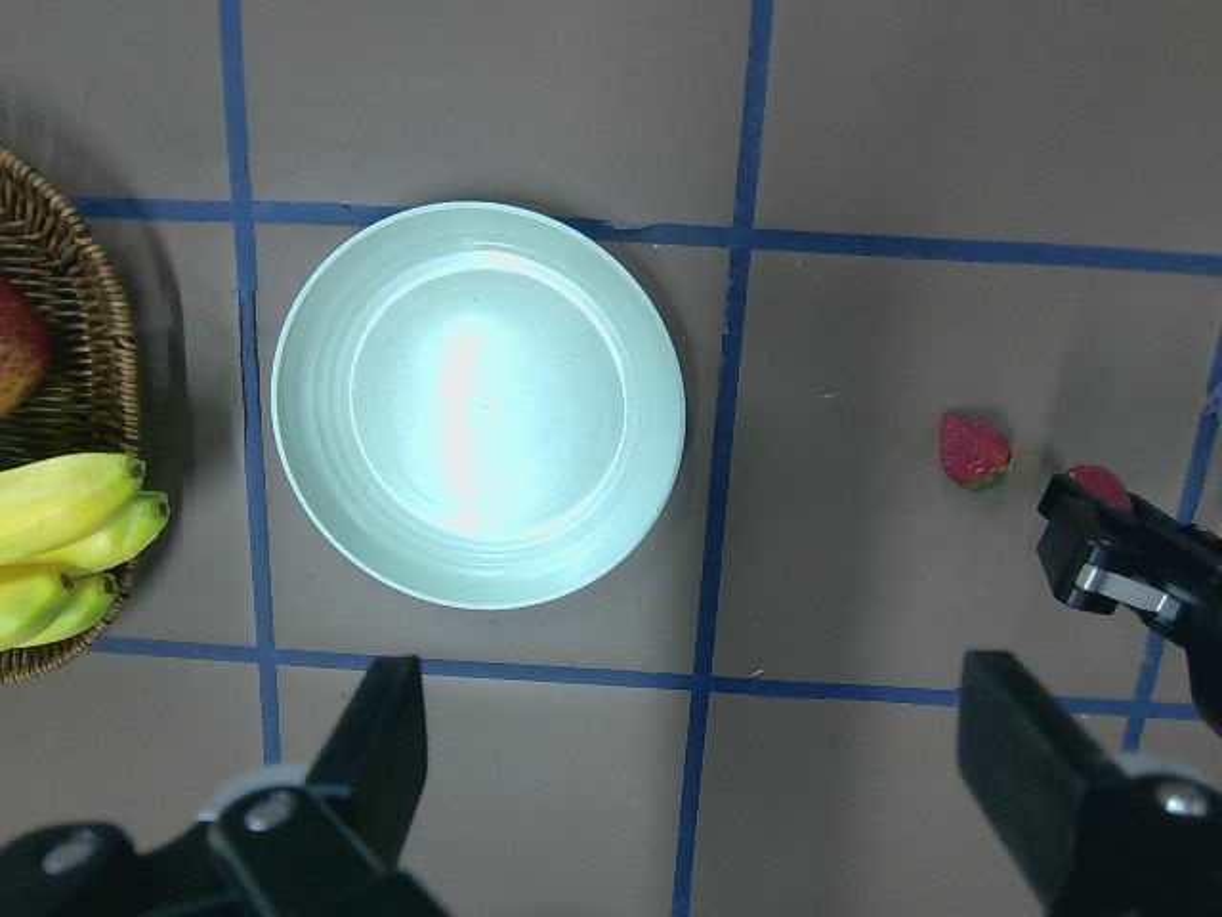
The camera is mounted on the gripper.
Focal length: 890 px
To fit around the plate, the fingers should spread 19 cm.
